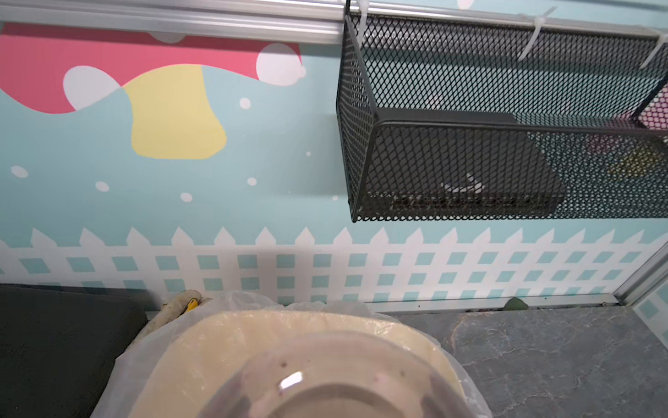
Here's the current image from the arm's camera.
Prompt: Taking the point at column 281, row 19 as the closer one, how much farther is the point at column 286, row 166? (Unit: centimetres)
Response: 12.5

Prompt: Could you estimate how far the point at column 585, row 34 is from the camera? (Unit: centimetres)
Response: 30.4

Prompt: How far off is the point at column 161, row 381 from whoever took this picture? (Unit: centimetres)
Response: 18.3

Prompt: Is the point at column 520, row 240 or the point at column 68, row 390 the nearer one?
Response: point at column 68, row 390

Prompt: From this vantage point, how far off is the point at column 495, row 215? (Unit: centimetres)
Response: 24.0

